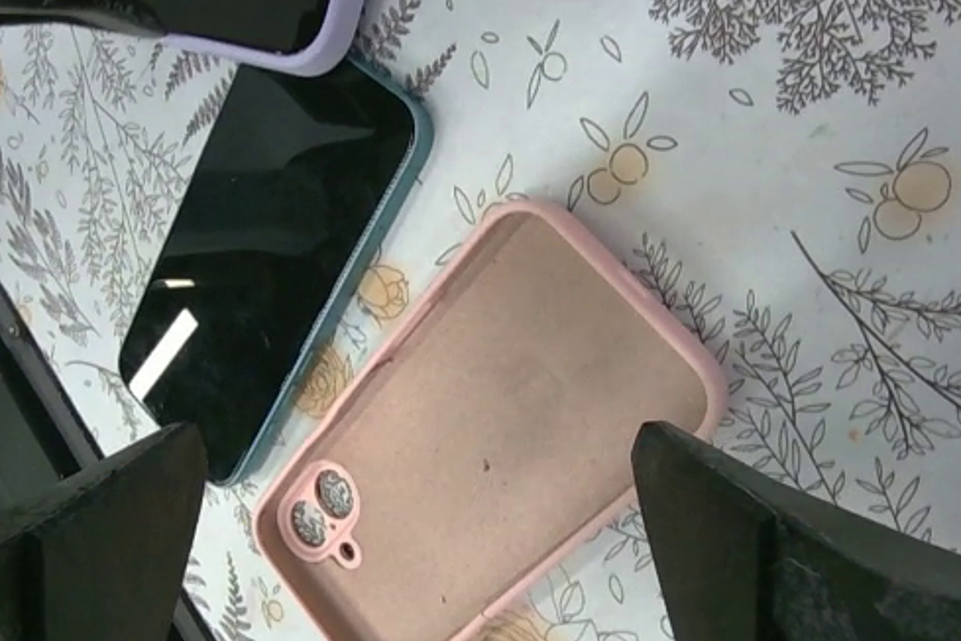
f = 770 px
The lateral correction needed for the phone @ (307, 168) is to the left.
For alignment with the pale pink case @ (474, 449), the direction of travel is right.
To be level with the pale pink case @ (474, 449), the gripper must still advance 3.5 cm.
For the fingers to line up with the lilac case @ (333, 40), the hand should shift 2.2 cm left.
The distance from the camera to the phone @ (307, 168) is 22.8 cm.
